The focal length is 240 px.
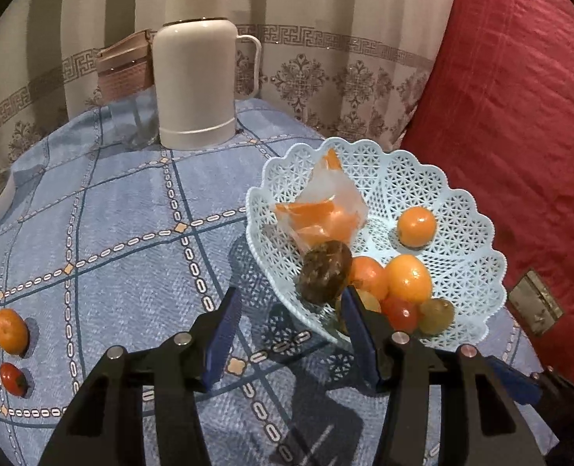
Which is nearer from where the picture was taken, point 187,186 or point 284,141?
point 187,186

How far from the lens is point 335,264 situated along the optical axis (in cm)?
13.4

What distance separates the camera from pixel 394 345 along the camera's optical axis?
71 mm

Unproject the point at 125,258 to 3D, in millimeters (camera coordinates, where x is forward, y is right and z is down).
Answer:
(174, -140, 22)

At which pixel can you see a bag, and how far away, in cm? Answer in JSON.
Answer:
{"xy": [325, 207], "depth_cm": 15.9}

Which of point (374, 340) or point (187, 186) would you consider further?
point (187, 186)

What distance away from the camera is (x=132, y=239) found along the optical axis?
0.613 feet

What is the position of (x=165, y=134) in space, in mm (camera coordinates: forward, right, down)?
(295, -176, -142)

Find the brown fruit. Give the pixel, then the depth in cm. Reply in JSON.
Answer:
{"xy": [324, 272], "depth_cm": 13.3}

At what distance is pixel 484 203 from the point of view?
653 millimetres

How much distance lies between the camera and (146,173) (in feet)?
0.826

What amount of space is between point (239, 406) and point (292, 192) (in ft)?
0.561

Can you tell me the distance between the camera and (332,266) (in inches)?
5.25

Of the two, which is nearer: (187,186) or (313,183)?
(313,183)

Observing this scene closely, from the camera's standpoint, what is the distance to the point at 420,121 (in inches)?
32.37

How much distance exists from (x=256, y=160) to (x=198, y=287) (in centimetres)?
18.1

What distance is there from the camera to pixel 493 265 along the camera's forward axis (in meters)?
0.143

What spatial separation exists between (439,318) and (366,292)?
2.10 inches

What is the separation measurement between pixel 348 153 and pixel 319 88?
50.2cm

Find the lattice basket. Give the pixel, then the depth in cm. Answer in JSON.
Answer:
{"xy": [466, 215], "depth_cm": 19.0}
